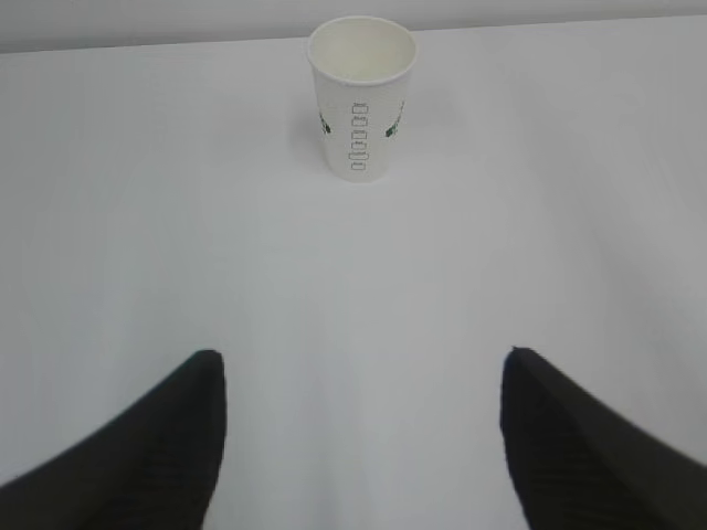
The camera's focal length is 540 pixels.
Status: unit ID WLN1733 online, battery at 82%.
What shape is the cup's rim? The cup's rim is round.
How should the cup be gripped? Grip it gently around the sides so the thin wall doesn't get crushed.
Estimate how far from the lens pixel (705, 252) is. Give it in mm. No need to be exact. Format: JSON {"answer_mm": 441}
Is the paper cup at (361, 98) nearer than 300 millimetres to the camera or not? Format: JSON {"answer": false}
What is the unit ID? WLN1733
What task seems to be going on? Probably reaching for a cup
